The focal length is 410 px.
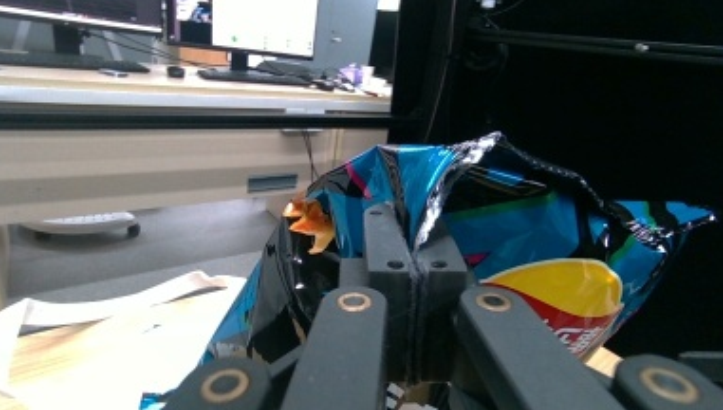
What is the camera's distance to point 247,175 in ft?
5.08

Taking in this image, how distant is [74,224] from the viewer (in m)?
1.62

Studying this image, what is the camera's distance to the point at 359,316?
68 mm

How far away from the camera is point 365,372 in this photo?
56 mm

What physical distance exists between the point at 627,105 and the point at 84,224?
6.344 ft

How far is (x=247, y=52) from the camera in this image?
1.67 m

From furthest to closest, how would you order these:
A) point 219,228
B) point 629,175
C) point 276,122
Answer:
point 219,228
point 276,122
point 629,175

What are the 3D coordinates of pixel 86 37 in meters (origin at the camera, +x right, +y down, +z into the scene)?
(-0.963, -0.588, 1.426)

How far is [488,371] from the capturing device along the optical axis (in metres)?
0.06

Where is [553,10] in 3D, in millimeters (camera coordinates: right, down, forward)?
(560, -569, 1215)

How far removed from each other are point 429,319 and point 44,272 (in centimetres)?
182.3

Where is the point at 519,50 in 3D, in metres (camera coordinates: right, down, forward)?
(0.507, -0.498, 1.338)

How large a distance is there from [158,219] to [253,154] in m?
0.79

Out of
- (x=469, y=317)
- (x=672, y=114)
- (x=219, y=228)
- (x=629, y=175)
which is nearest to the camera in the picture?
(x=469, y=317)

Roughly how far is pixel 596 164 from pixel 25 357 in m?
1.34

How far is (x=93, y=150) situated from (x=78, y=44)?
0.45 m

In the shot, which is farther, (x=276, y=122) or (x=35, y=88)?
(x=276, y=122)

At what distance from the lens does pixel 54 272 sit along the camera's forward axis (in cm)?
147.4

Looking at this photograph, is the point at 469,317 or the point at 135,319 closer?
the point at 469,317

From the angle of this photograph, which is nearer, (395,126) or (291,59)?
(395,126)

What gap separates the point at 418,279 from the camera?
0.08 m

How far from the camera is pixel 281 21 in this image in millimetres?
1680

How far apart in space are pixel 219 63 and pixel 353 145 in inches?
26.16
